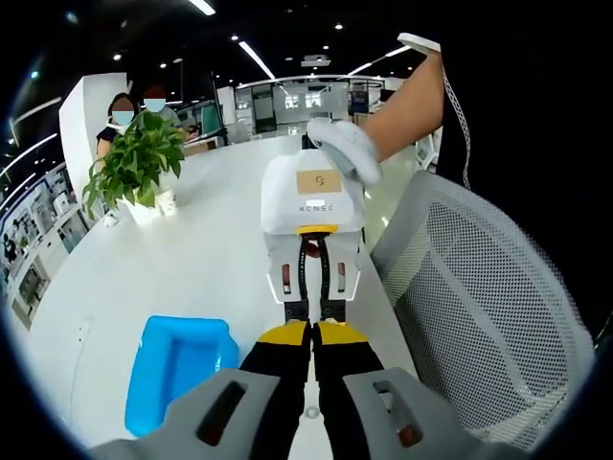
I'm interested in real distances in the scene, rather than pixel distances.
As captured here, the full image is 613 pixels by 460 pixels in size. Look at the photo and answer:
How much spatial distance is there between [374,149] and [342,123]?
2.5cm

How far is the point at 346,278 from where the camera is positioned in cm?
17.0

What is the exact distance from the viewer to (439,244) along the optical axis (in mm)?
228

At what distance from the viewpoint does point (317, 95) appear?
15.323 ft

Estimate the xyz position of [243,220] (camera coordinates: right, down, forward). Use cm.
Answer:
(-15.4, -2.2, 44.9)

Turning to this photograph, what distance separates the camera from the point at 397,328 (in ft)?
0.700

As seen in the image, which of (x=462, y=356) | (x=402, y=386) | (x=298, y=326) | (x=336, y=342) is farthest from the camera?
(x=462, y=356)

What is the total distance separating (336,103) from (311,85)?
874 mm

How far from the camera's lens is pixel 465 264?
183 mm

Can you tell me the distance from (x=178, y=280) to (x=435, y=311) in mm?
407

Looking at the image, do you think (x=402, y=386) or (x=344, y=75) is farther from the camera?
(x=344, y=75)

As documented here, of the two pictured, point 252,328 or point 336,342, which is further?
point 252,328

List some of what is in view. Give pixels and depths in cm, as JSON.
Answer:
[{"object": "tan square label", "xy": [320, 183], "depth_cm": 11.1}]

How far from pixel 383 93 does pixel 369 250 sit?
5072 mm

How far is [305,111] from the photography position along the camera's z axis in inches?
193.01

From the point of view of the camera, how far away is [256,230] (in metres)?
0.414

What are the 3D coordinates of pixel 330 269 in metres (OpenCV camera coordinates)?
(0.017, 0.034, 0.171)

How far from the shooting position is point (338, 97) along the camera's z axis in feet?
15.343
